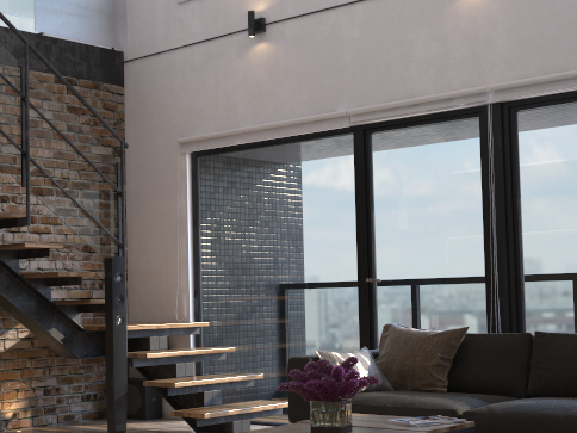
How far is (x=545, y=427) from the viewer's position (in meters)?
4.82

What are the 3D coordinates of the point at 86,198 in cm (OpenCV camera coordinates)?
(-134, -12, 696)

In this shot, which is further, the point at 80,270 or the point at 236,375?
the point at 80,270

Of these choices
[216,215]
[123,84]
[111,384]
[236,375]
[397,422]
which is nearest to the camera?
[397,422]

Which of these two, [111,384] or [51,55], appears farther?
[51,55]

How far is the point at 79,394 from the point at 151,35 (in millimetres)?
2882

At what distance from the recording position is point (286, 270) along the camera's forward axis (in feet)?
24.6

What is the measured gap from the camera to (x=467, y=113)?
261 inches

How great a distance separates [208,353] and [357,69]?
223 centimetres

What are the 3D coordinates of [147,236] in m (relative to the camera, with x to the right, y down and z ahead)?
(-1.12, 0.16, 8.35)

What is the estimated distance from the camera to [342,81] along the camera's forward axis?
23.6 ft

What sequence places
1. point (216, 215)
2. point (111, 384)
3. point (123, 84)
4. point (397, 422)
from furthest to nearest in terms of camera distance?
point (123, 84) > point (216, 215) > point (111, 384) > point (397, 422)

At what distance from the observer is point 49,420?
777 cm

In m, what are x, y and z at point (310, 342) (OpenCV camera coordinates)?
(0.15, 0.88, 7.34)

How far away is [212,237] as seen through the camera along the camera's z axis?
26.2 ft

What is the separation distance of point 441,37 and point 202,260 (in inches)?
100

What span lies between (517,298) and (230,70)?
2.80 m

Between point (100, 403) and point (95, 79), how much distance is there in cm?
256

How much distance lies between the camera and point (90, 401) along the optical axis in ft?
26.5

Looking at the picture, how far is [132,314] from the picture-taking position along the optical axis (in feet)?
27.6

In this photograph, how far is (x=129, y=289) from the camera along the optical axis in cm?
845

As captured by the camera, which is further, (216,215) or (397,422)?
(216,215)

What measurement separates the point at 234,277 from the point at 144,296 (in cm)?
91
